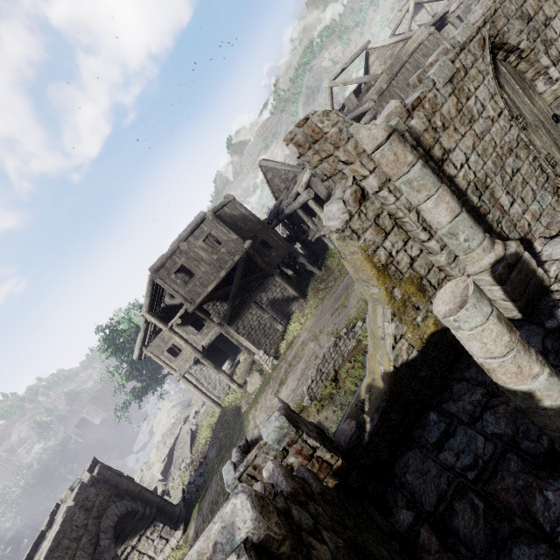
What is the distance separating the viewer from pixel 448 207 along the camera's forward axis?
526 cm

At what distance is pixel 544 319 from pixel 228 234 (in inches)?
542

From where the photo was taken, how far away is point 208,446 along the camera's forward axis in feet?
62.3

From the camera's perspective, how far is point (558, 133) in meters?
7.42

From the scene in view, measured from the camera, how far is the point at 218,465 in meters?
14.9

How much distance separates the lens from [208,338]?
2047 cm

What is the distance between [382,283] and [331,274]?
13.0 m

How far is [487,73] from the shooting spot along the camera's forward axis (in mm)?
6398

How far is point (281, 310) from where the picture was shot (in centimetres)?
1912

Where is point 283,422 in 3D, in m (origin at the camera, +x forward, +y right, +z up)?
(4.69, 0.05, -2.38)

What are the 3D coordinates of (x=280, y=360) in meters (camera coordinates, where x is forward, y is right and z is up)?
(16.03, 0.03, -4.63)

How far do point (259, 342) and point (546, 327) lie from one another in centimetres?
1526

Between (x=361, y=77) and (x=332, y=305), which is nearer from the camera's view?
(x=332, y=305)

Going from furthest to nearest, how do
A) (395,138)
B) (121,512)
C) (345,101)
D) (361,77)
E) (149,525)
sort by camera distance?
(361,77) > (345,101) > (149,525) > (121,512) > (395,138)

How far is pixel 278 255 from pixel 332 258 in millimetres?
3618

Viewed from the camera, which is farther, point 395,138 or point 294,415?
point 294,415

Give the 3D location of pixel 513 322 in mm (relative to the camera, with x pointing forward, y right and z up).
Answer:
(5891, 4906, -893)

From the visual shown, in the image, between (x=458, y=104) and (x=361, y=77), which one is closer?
(x=458, y=104)

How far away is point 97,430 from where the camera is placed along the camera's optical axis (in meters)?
70.1

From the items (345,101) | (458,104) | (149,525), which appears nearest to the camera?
(458,104)

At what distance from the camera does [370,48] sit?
23891 mm

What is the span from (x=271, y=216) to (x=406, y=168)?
809 inches

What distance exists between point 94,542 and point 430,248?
50.2ft
